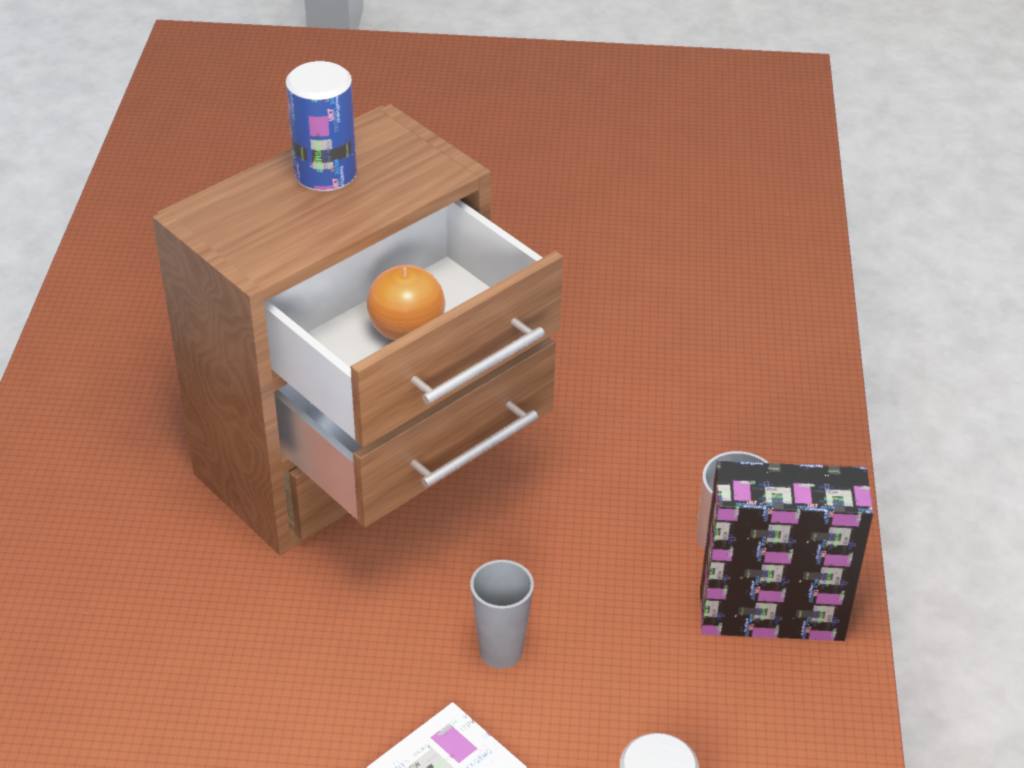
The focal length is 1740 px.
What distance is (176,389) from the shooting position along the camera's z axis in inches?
84.87

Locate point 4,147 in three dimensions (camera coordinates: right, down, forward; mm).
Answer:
(-1069, -498, 3664)

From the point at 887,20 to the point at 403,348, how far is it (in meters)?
2.72

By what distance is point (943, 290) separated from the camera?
3354mm

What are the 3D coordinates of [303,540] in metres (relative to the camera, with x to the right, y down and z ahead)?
(-0.236, 0.177, 1.973)

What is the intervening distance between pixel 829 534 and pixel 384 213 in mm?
561

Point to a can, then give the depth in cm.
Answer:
[322, 125], 176.5 cm

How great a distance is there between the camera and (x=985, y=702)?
263.8cm

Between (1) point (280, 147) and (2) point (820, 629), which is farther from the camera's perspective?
(1) point (280, 147)

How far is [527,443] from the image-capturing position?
2093 mm

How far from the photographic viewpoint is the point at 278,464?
186.8 cm

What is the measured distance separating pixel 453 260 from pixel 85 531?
1.713ft

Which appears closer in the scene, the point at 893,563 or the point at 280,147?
the point at 280,147

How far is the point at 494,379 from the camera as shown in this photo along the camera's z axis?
1823 millimetres

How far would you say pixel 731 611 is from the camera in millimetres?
1852

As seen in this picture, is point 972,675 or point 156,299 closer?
point 156,299

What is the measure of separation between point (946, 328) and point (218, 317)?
6.119ft

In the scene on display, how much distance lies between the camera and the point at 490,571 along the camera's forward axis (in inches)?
71.34
